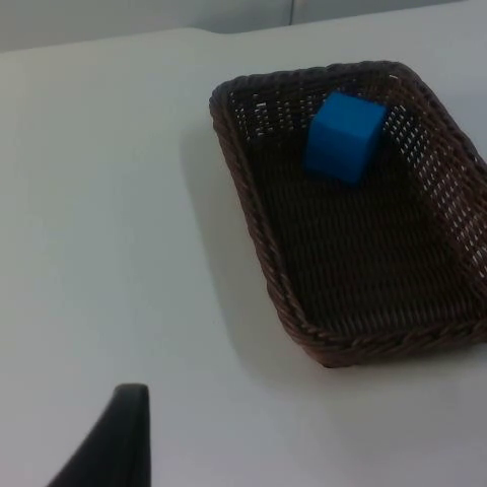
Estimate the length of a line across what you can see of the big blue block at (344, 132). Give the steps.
True span ≈ 6.8 cm
Edges: (331, 175), (355, 98)
Span in the image = √((355 - 331)² + (175 - 98)²) = 81 px
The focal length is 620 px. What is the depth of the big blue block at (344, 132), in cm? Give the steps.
Distance = focal length × true span / span in the image = 620 × 6.8 / 81 = 52.0 cm
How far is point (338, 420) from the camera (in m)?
0.421
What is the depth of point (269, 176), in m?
0.563
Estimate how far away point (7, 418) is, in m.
0.428
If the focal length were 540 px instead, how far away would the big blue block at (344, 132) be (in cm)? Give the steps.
Distance = focal length × true span / span in the image = 540 × 6.8 / 81 = 45.3 cm
